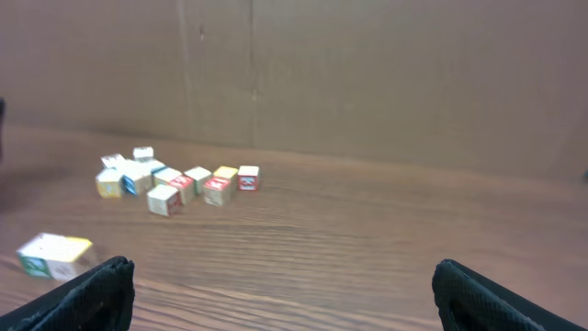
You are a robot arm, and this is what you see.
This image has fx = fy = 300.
Operator: how far r the fingers from the white cube located at x=58, y=256
Report lengths in centimeters. Round it. Reply in plain English.
Robot: Looks like 32 cm.
Operator: What's the lateral misalignment of the red-faced cube located at x=248, y=174 relative to the jaws? Report lengths in centimeters. Round it. Reply in plain English.
Robot: That's 7 cm to the left.
Operator: Tell me whether the jaws would still fall short of the red-faced cube located at x=248, y=174 once pushed 20 cm along their axis.
Robot: yes
